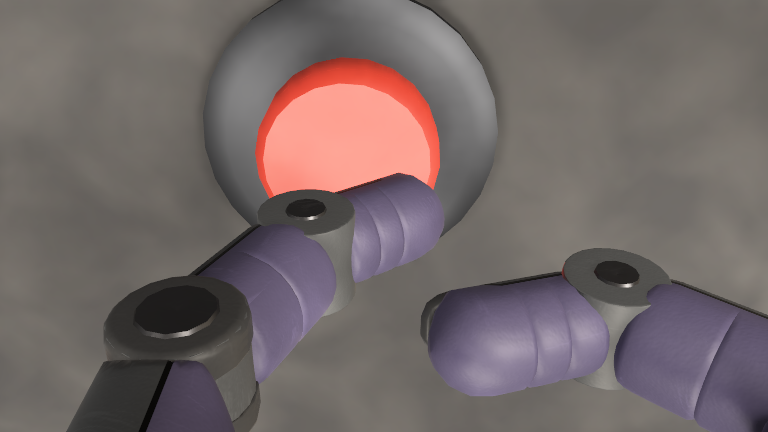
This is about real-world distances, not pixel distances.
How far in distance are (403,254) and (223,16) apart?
4.30 inches

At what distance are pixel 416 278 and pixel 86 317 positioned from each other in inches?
4.85

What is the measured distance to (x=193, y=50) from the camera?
202mm

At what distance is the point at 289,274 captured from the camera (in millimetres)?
104

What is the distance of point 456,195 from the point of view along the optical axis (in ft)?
0.70

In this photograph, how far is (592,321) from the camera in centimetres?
9.7

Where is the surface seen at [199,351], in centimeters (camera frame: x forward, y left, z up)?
(8.4, 2.3, -1.7)

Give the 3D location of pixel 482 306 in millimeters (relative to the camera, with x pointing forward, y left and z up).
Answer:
(96, -14, -13)

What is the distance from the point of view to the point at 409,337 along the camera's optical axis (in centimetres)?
25.2

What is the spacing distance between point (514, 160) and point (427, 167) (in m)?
0.04

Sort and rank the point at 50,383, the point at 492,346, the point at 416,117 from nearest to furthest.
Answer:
the point at 492,346, the point at 416,117, the point at 50,383

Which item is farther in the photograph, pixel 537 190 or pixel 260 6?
pixel 537 190

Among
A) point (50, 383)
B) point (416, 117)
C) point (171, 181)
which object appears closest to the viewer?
point (416, 117)

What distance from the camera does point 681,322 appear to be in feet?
0.30

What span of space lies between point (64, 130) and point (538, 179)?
6.06 inches

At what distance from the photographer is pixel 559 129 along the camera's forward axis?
0.21m

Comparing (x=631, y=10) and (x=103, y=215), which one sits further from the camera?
(x=103, y=215)

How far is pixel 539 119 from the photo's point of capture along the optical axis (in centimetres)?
21.2

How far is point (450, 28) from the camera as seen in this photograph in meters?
0.19

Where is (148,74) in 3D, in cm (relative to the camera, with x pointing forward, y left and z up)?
(20.5, 7.2, 4.3)

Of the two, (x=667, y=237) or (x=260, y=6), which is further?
(x=667, y=237)

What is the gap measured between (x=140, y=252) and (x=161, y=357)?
16.3cm

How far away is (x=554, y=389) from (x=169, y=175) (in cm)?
16.6
